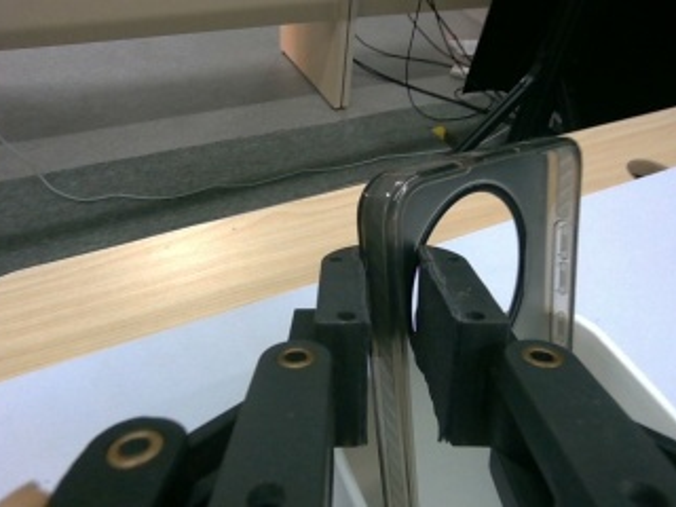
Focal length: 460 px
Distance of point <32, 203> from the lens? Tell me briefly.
It's roughly 51.6 inches from the lens.

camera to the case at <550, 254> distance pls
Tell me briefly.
4.6 inches from the camera.

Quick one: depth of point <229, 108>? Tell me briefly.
I'd say 67.0 inches.

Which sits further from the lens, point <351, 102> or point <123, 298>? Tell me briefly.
Point <351, 102> is further.

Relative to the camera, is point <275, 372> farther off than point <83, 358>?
no

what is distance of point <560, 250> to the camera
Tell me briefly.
Somewhere near 4.6 inches.

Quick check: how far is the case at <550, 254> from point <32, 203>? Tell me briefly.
About 59.5 inches, straight-line.

